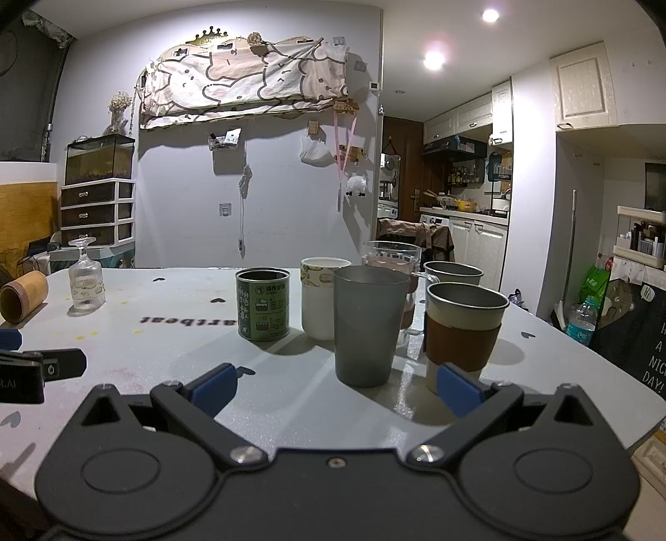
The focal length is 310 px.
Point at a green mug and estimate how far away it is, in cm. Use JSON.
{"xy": [262, 288], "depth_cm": 36.8}
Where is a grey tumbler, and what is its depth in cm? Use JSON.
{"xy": [369, 295], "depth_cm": 26.8}
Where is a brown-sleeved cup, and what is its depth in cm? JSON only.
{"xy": [463, 314], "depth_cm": 24.9}
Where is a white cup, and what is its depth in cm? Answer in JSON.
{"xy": [315, 269], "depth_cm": 36.4}
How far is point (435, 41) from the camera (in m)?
1.340
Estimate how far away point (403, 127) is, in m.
3.130
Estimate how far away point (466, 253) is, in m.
2.388
